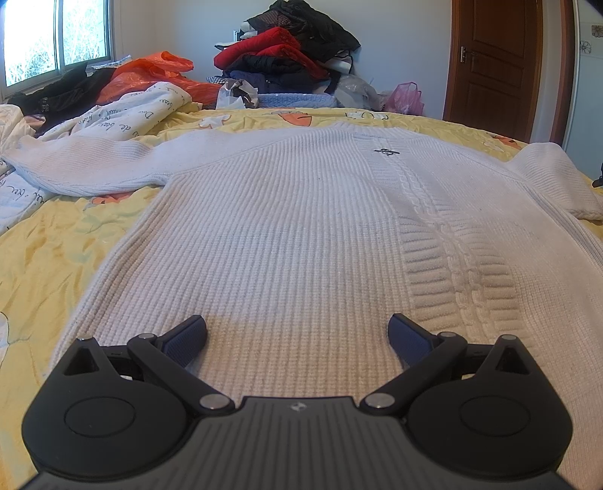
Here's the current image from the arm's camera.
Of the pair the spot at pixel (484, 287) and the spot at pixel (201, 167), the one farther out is the spot at pixel (201, 167).
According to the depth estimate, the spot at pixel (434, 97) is 190.8 cm from the camera.
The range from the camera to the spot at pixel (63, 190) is 28.0 cm.
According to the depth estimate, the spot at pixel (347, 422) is 5.3 cm from the camera.
